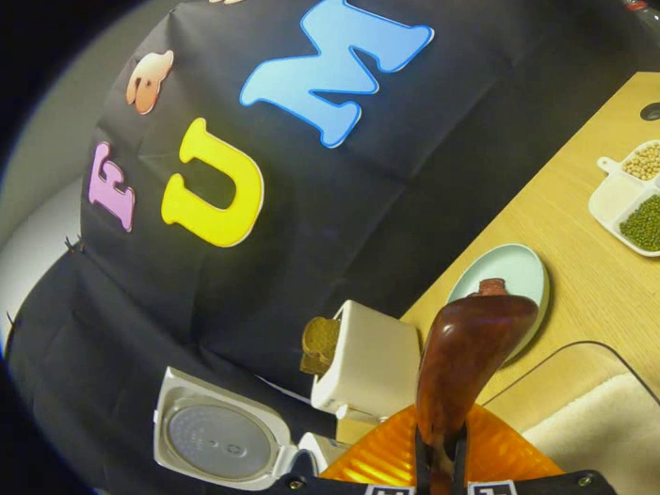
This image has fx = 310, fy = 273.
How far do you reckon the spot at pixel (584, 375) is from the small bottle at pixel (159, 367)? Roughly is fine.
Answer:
not in view
Looking at this photo, is the spot at pixel (215, 361) farther from the camera than the spot at pixel (434, 271)?
Answer:
yes
Where in the image do you see a pale green plate, and how far from the camera (in millimetres)?
Answer:
(506, 274), 388 mm
Between the spot at pixel (494, 397) and the spot at pixel (382, 64), which is nearer the lens?
Answer:
the spot at pixel (494, 397)
Determine whether the white toaster is positioned at a distance of less than 510 mm from the camera.
Answer:
yes
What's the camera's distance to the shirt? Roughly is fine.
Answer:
shirt not found
